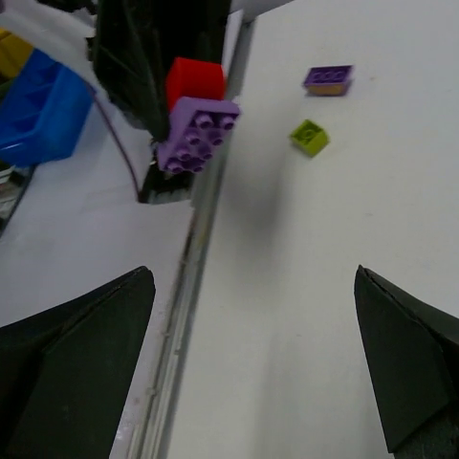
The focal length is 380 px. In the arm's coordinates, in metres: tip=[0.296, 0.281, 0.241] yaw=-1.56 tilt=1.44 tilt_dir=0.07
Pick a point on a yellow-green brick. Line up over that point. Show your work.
Yellow-green brick: pixel (309, 138)
Spot straight below the gripper: (366, 376)
Error right in the picture ~ -0.030 m
Error up in the picture ~ 0.275 m
Picture right, in the arm's axes = (cos(yaw), sin(yaw)) = (cos(-1.56), sin(-1.56)) = (0.011, -1.000)
Picture up, in the arm's axes = (-sin(yaw), cos(yaw)) = (1.000, 0.011)
Move = error right * picture right + error up * picture up = -0.030 * (0.011, -1.000) + 0.275 * (1.000, 0.011) = (0.275, 0.033) m
Target = tip + move = (0.296, 0.281) + (0.275, 0.033) = (0.571, 0.314) m
Length of the move = sqrt(0.275**2 + 0.033**2) = 0.277 m
Lined up already (within 0.02 m)? 0.277 >= 0.02, so no
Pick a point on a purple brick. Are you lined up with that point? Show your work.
Purple brick: pixel (200, 121)
Spot straight below the gripper: (366, 376)
Error right in the picture ~ -0.037 m
Error up in the picture ~ 0.103 m
Picture right, in the arm's axes = (cos(yaw), sin(yaw)) = (cos(-1.56), sin(-1.56)) = (0.011, -1.000)
Picture up, in the arm's axes = (-sin(yaw), cos(yaw)) = (1.000, 0.011)
Move = error right * picture right + error up * picture up = -0.037 * (0.011, -1.000) + 0.103 * (1.000, 0.011) = (0.103, 0.038) m
Target = tip + move = (0.296, 0.281) + (0.103, 0.038) = (0.399, 0.319) m
Length of the move = sqrt(0.103**2 + 0.038**2) = 0.110 m
Lined up (within 0.02 m)? 0.110 >= 0.02, so no
